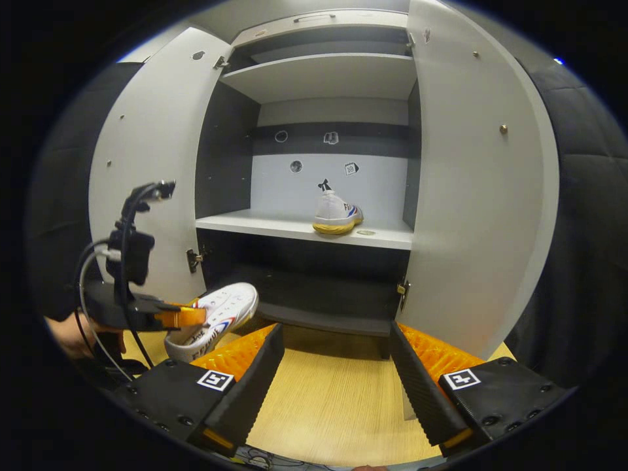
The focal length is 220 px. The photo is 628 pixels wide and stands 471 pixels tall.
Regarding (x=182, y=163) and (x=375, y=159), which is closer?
(x=182, y=163)

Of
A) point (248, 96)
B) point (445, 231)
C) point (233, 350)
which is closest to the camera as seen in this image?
point (233, 350)

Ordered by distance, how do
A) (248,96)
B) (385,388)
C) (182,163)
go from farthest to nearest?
(248,96), (182,163), (385,388)

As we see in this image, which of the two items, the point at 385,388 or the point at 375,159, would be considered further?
the point at 375,159

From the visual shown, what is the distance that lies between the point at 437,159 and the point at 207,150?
48.7 cm

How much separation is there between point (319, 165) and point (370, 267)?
1.251 ft

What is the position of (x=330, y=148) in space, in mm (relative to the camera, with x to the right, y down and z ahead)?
(42, -294, 576)

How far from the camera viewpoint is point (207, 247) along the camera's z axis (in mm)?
478

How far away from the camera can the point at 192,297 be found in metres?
0.42

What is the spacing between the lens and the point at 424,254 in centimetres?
26.2

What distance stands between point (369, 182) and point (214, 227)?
0.44 meters

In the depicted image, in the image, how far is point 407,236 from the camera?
36.4cm

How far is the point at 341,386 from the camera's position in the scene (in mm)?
312

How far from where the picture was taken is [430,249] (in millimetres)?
243

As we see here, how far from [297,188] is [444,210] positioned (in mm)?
484

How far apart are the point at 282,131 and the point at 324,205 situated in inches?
17.13

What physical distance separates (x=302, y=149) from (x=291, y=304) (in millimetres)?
497

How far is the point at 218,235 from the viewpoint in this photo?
0.52 meters

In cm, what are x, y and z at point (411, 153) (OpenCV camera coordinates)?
(24.7, -24.5, 46.1)

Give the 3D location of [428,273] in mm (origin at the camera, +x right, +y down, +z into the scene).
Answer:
(150, 56, 242)

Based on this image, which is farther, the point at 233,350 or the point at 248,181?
the point at 248,181

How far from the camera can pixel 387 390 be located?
0.29 metres

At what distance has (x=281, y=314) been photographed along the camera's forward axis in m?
0.40
